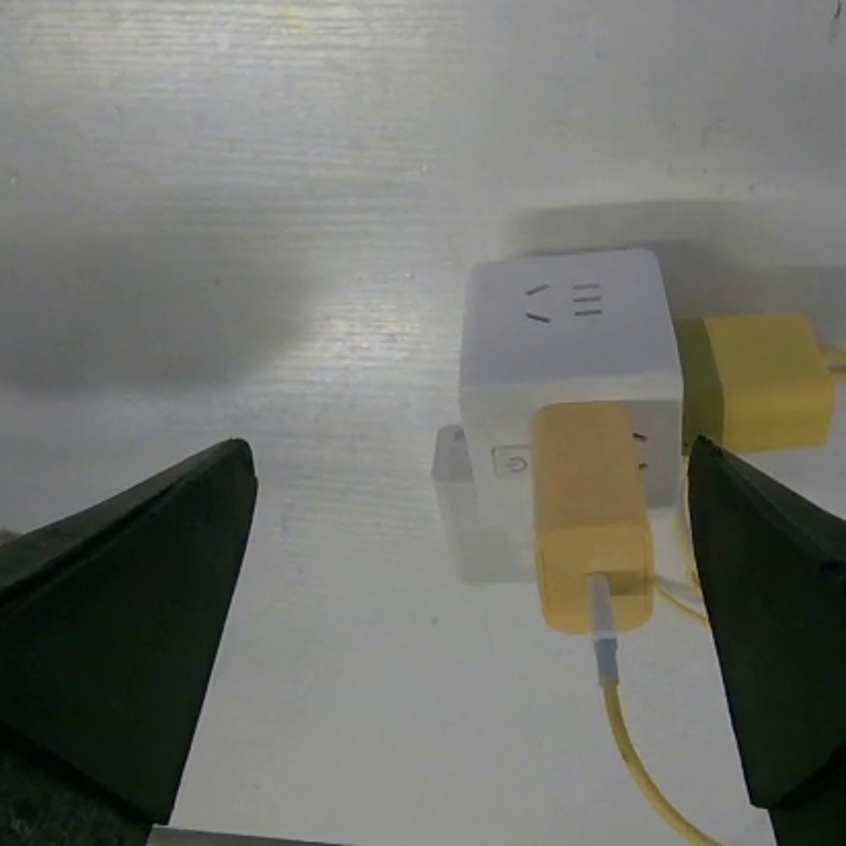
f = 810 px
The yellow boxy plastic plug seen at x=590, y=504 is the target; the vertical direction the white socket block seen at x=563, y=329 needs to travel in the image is down.
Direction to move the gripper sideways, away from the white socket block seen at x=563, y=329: left.
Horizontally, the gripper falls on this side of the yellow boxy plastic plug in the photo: left
